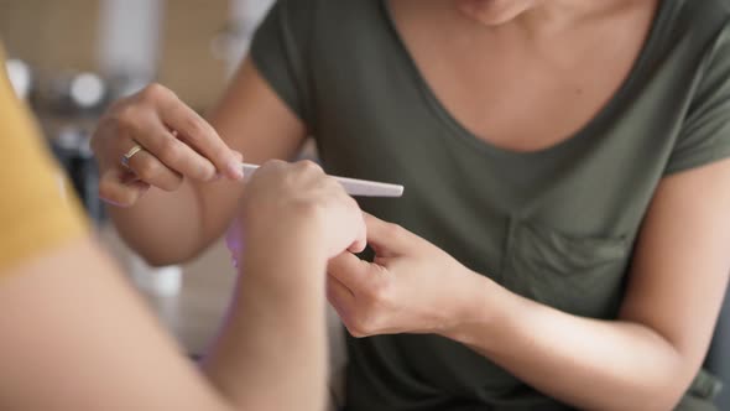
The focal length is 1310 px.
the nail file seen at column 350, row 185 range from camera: 101.1 cm
